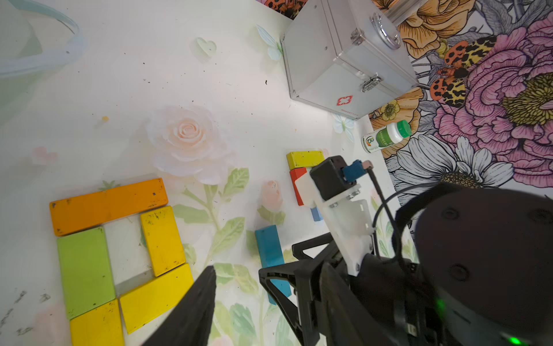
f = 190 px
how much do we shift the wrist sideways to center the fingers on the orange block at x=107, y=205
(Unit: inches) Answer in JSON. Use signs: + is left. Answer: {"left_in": 6.1}
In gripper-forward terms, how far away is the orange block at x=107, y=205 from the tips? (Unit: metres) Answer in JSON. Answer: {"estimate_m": 0.088}
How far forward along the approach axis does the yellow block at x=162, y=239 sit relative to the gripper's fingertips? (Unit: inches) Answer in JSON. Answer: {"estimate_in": 3.4}
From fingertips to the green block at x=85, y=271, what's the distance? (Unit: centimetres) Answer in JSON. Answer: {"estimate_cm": 17.3}
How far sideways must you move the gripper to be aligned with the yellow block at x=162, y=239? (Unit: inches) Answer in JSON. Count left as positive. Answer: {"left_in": 4.4}
